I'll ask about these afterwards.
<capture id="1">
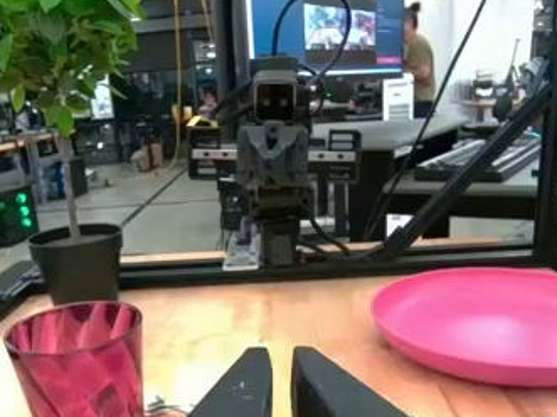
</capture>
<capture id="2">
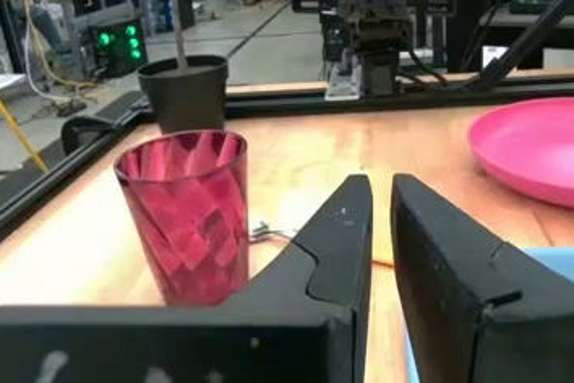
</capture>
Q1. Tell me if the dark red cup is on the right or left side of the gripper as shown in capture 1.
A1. Left.

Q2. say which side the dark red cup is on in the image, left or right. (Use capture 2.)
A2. Left.

